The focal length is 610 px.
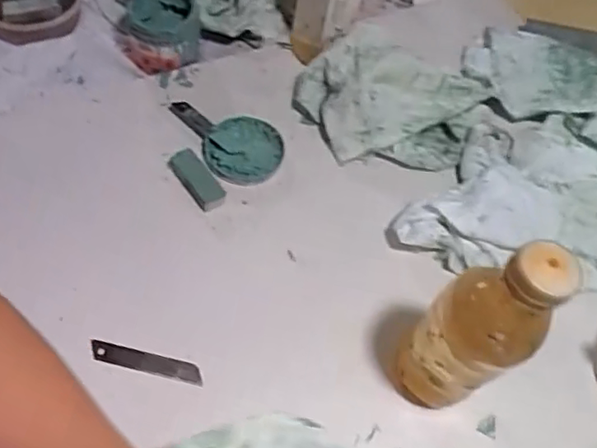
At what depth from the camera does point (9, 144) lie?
0.631 metres

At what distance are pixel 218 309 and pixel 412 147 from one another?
0.888 ft

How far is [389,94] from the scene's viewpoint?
2.109 ft

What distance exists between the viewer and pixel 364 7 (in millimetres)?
859

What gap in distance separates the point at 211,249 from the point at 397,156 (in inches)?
8.83

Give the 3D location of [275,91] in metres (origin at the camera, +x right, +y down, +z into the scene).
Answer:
(-0.027, -0.155, 0.712)

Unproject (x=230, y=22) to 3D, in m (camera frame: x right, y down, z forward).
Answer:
(-0.079, -0.236, 0.715)

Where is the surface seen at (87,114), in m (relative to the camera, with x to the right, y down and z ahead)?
(-0.231, -0.121, 0.658)

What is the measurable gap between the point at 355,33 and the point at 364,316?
1.070 feet

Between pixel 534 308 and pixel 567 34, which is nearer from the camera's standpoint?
pixel 534 308

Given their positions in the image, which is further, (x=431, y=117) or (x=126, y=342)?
(x=431, y=117)

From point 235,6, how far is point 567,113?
412mm

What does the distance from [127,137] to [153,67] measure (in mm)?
105

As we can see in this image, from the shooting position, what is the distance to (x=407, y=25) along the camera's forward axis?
80.4 cm

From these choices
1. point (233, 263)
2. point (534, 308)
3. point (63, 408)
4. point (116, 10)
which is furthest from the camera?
point (116, 10)

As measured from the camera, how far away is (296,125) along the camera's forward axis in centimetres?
67.3

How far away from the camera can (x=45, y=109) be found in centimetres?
66.7

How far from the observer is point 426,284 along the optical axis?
0.590 m

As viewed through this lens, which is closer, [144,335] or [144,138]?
[144,335]

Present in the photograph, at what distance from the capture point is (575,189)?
0.624m

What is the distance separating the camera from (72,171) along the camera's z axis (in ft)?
2.020

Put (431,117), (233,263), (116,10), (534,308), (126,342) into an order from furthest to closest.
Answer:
(116,10), (431,117), (233,263), (126,342), (534,308)

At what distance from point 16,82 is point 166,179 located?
23.0 centimetres
